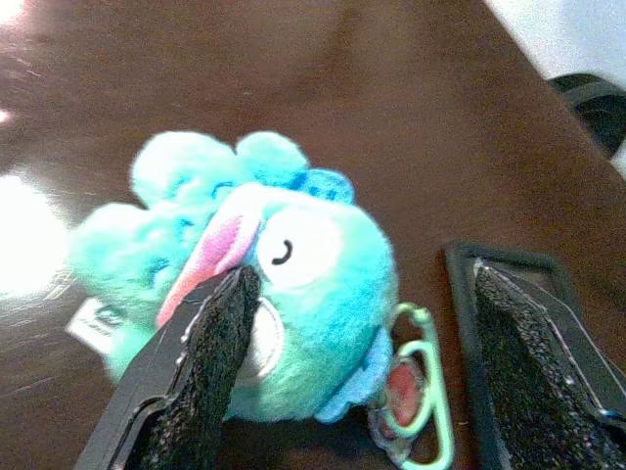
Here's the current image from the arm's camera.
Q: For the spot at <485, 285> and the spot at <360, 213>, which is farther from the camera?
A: the spot at <360, 213>
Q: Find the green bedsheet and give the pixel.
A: There isn't a green bedsheet in this view.
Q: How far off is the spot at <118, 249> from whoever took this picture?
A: 10 cm
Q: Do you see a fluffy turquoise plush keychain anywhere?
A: yes
